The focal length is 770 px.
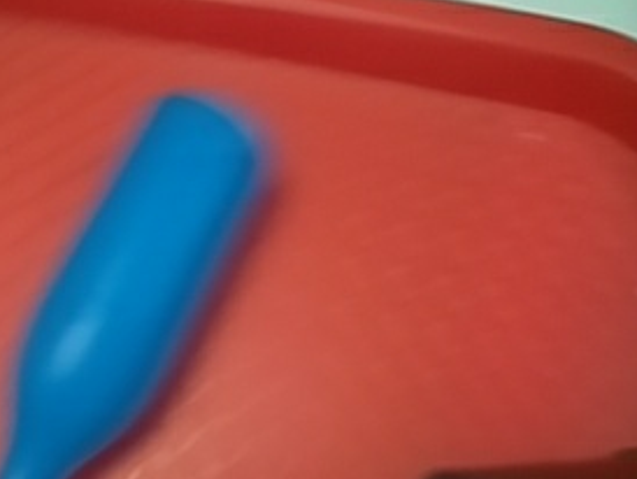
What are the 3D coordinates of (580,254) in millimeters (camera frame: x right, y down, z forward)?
(64, 4, 195)

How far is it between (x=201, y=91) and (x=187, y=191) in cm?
3.8

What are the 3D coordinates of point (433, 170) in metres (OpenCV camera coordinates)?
(0.029, -0.017, 0.200)

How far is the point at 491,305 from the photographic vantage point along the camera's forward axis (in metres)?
0.189

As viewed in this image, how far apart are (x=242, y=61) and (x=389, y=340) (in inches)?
3.26

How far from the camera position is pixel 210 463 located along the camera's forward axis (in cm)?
17.1

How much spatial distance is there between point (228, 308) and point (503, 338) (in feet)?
0.216

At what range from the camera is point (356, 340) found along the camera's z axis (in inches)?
7.22

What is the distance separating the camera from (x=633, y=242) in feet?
0.649

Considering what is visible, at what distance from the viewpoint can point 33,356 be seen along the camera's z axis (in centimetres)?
16.1

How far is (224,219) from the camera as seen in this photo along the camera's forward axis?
0.592ft

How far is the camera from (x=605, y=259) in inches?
7.71

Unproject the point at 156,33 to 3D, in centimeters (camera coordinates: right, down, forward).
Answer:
(-4.2, -5.5, 20.4)

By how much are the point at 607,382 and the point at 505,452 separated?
0.030 meters

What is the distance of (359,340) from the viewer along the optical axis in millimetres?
184

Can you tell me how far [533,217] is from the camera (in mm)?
198

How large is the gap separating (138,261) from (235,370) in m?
0.035
